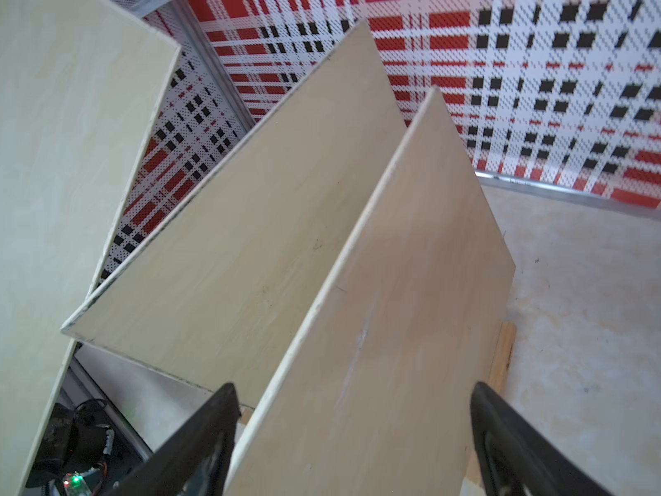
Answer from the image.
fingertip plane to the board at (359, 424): 6.7 cm
